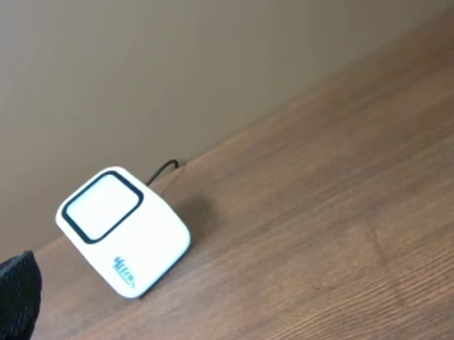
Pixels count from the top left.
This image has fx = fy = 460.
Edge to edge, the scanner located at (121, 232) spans 8.7cm.
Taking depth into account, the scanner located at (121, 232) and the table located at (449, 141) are 31.3cm apart.
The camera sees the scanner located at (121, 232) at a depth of 43.8cm.
